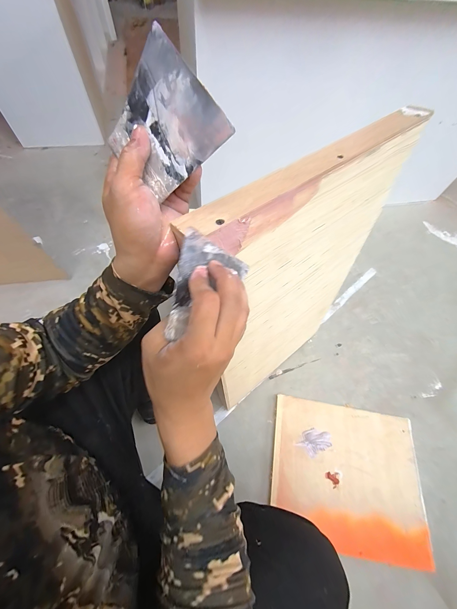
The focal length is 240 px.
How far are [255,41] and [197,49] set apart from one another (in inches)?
7.10

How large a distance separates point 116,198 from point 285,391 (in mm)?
808

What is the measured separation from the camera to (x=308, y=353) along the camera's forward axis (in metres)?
0.92

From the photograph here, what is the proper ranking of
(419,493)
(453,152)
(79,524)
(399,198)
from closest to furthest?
1. (79,524)
2. (419,493)
3. (453,152)
4. (399,198)

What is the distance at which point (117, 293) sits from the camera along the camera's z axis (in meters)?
0.27

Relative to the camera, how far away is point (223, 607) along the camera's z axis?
0.21 m

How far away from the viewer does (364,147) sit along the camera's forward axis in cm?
31.1

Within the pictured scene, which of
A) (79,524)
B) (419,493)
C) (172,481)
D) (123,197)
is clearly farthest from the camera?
(419,493)

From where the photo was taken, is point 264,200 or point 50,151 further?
point 50,151

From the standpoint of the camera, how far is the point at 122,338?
325 mm

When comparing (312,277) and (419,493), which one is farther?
(419,493)

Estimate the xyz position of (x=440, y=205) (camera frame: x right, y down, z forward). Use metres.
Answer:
(1.198, -0.557, 1.350)

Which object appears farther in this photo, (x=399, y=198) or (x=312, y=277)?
(x=399, y=198)

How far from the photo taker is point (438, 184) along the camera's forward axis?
4.335 feet

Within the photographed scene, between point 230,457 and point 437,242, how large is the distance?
1399 mm

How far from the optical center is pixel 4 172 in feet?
4.07

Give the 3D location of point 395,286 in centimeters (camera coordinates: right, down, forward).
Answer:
(75.0, -8.3, 107.5)

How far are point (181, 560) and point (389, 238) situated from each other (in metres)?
1.42

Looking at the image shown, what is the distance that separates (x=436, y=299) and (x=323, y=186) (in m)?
1.10

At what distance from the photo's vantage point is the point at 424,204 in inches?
53.54

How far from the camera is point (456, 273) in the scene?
111.6 cm

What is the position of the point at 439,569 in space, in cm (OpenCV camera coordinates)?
(58.7, 73.6, 66.4)

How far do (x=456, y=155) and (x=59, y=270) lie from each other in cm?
193.7
